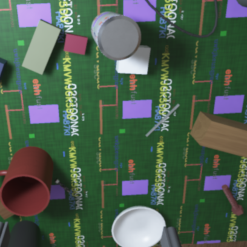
Who is nearer to the camera, the mug near column 25, row 188 or the can near column 116, row 35?
Answer: can
Which is farther away in this picture, the block near column 41, row 46 or point column 108, row 55?
Answer: block near column 41, row 46
Give the 3D distance separating the can near column 116, row 35 and the block near column 41, row 46. [metres] Leave out the unit.
Answer: 0.151
Where along the depth axis is point column 233, row 62, counting from the camera in metres? Leave out the unit.
Answer: 0.539
Camera-to-point column 3, row 213 range in metres? Leave out the unit.
Answer: 0.542
